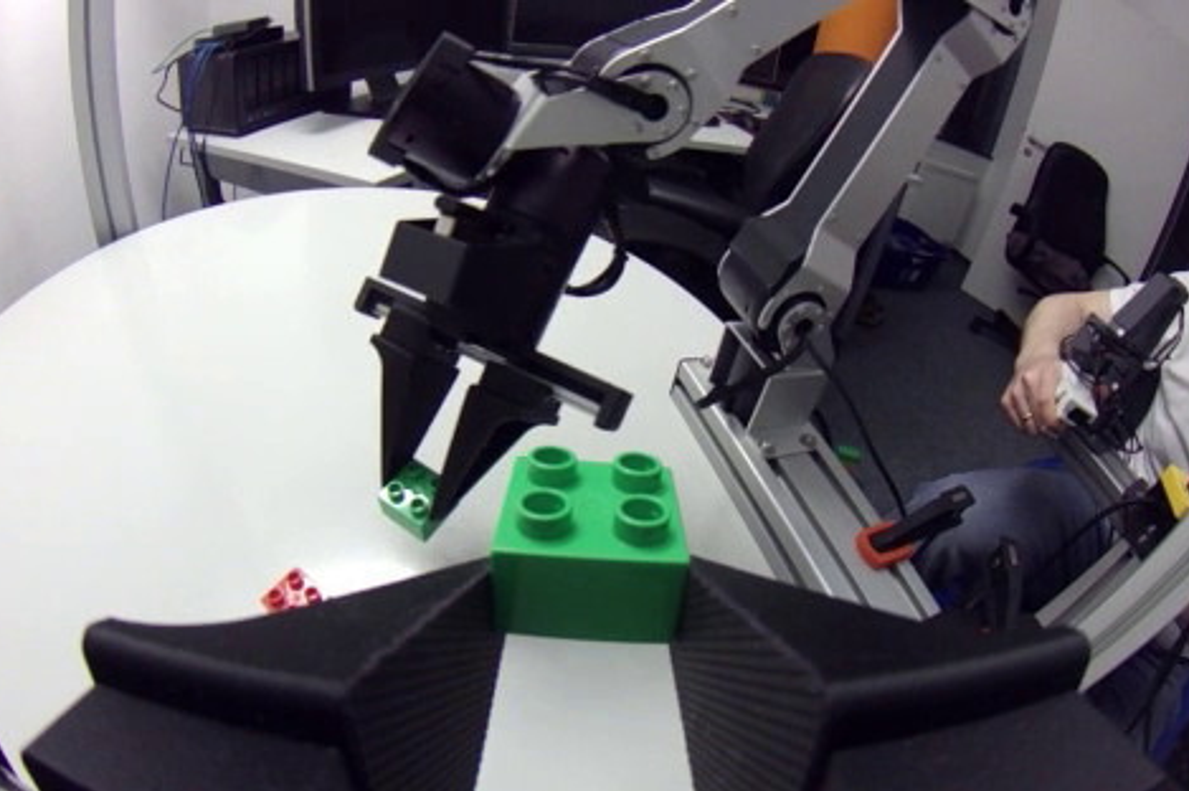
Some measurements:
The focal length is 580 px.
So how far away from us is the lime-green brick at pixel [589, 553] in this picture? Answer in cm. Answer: 10 cm.
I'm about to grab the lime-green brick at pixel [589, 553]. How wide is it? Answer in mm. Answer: My estimate is 33 mm.
